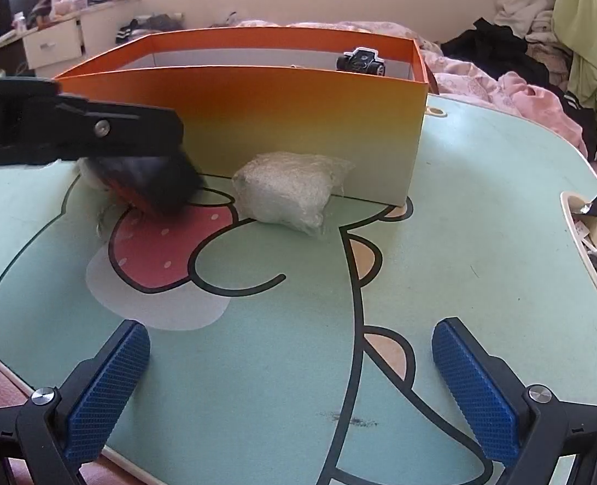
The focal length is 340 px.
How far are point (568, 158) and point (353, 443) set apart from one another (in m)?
0.305

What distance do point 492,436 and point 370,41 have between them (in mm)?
250

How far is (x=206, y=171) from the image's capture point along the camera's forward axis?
183 mm

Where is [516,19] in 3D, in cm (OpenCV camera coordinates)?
(79.9, -78.7, 82.3)

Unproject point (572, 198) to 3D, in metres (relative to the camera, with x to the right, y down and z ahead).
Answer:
(0.196, -0.029, 0.181)

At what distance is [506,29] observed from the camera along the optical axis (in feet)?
2.707

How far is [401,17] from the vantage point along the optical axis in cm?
101.8

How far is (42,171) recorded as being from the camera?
206mm

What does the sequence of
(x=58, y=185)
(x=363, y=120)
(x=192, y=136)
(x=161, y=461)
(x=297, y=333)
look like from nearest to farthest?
1. (x=161, y=461)
2. (x=297, y=333)
3. (x=363, y=120)
4. (x=192, y=136)
5. (x=58, y=185)

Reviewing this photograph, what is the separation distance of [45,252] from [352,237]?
0.161 metres

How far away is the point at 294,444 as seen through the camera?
89 mm

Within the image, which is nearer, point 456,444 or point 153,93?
point 456,444

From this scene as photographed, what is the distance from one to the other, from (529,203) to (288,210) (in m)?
0.156

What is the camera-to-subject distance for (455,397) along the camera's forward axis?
0.292 feet

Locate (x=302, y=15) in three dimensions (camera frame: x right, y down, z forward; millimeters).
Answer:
(21, -882, 1101)

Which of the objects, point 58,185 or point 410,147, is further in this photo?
point 58,185

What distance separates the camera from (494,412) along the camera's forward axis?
0.214ft

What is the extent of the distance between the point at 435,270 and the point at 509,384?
76 millimetres

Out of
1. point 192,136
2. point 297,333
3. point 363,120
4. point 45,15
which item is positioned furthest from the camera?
point 45,15

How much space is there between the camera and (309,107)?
0.463 ft

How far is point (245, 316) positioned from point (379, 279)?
5.6 centimetres

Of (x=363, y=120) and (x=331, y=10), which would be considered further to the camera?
(x=331, y=10)

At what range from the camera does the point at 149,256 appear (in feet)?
0.474
